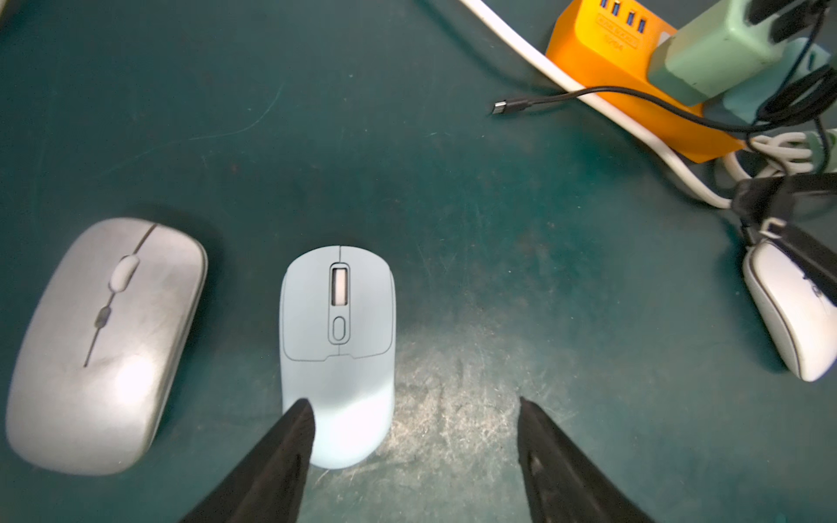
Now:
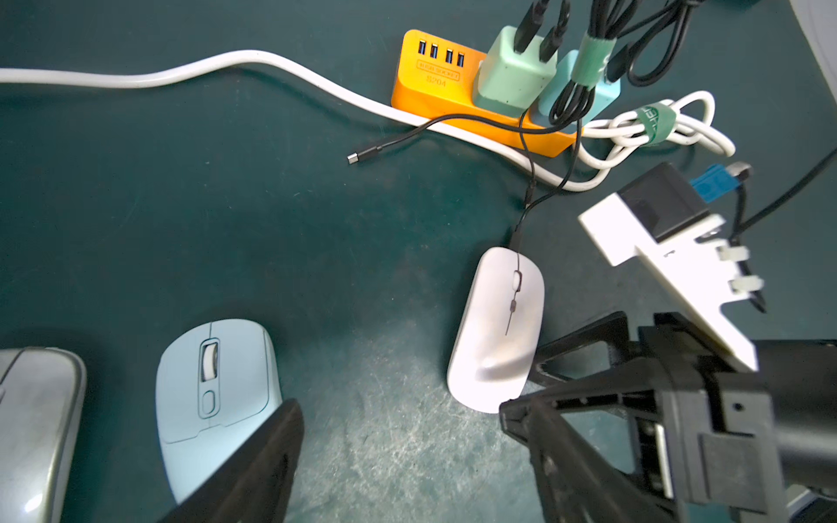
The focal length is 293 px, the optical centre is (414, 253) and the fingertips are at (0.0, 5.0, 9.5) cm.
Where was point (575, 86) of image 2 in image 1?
[825, 79]
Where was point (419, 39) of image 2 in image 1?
out of view
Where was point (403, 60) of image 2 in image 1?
[583, 10]
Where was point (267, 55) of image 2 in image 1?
out of view
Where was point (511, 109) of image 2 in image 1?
[691, 94]
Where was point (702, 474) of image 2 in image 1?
out of view
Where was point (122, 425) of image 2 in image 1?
[231, 328]
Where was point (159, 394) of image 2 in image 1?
[283, 307]
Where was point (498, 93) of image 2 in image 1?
[690, 71]
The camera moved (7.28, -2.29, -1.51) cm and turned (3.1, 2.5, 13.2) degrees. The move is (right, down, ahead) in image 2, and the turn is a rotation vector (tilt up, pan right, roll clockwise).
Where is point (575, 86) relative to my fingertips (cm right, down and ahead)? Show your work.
In image 1: (825, 79)
Lens distortion: small
Without the rotation = (825, 79) rotated by (-3.1, -2.5, -13.2) degrees = (733, 29)
Parallax in x = 733 - 575 = 158 px
Pixels from centre = 733 - 414 = 319 px
Depth = (focal length * move right - pixels from centre * move ahead) / parallax = (293 * 7.28 - 319 * (-1.51)) / 158 = (2133.04 - (-481.69)) / 158 = 2614.73 / 158 = 16.5 cm
Right of the camera: about 9.1 cm
Down from the camera: about -8.8 cm
From the fingertips = (right, down, depth) - fingertips = (9.1, -8.8, 16.5) - (0.0, 5.0, 9.5) = (9.1, -13.8, 7.0) cm
Between the fingers? no
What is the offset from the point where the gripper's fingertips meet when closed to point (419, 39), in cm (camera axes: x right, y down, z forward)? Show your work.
In image 1: out of view, so can't triangulate
Depth: about 22.0 cm
Right of the camera: about 0.4 cm
Down from the camera: about -15.1 cm
From the fingertips = (right, down, depth) - fingertips = (0.4, -15.1, 22.0) - (0.0, 5.0, 9.5) = (0.4, -20.1, 12.5) cm
Between the fingers? no
